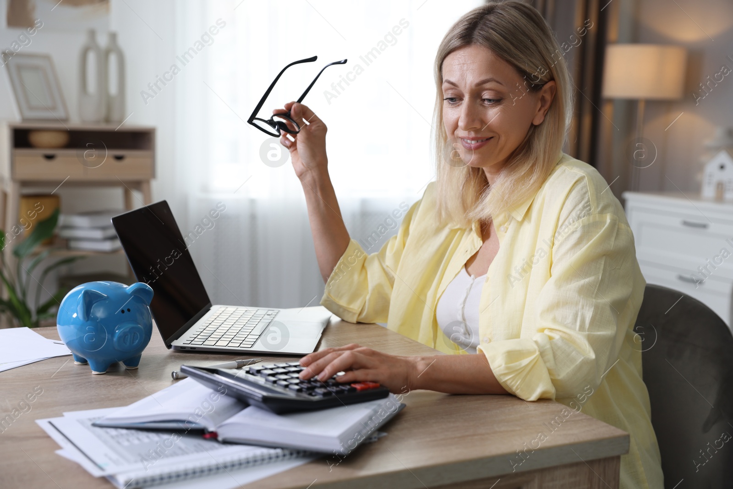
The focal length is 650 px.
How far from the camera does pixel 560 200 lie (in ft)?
3.60

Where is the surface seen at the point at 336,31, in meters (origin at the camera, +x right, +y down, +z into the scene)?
(-0.15, -1.09, 3.30)

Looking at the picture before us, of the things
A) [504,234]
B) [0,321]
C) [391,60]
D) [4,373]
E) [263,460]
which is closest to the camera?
[263,460]

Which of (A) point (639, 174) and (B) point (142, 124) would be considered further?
(A) point (639, 174)

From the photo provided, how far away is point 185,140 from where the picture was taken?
3.18 meters

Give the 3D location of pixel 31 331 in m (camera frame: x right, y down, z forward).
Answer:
(-0.62, 0.16, 1.19)

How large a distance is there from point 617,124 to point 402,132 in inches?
53.7

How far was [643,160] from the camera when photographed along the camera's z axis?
3787 millimetres

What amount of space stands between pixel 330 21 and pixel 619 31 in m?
1.77

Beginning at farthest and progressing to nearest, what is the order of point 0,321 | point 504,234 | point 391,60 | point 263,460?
point 391,60
point 0,321
point 504,234
point 263,460

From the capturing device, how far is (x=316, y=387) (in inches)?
30.6

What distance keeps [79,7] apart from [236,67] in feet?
2.41

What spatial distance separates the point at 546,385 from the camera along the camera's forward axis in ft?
2.86

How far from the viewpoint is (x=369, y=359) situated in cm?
87

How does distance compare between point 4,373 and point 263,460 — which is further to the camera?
point 4,373

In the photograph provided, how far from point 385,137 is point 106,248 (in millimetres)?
1569

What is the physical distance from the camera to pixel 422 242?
4.70 feet

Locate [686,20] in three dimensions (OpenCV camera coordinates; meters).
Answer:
(1.71, -1.20, 3.46)

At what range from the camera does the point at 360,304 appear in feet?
4.47

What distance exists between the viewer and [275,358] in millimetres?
1039

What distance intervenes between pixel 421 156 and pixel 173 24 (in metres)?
1.44

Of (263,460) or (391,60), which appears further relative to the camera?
(391,60)

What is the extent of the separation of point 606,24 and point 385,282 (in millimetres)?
2994
